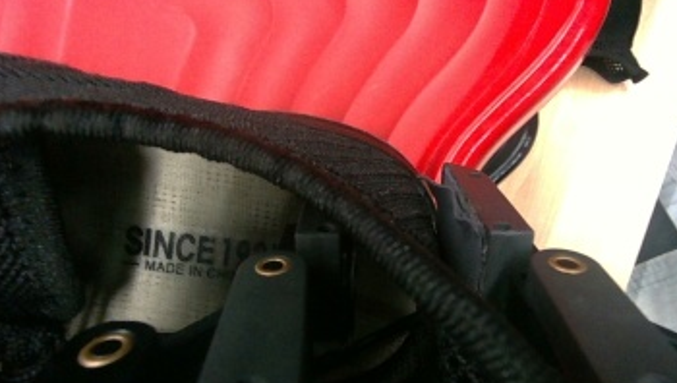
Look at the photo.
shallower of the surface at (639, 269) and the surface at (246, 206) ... The surface at (246, 206).
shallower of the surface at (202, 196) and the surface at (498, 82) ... The surface at (202, 196).
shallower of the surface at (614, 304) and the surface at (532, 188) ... The surface at (614, 304).
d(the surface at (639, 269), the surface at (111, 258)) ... 52.3 centimetres.
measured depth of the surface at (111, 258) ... 10.9 centimetres.
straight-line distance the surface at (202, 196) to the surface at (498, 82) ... 11.2 centimetres.
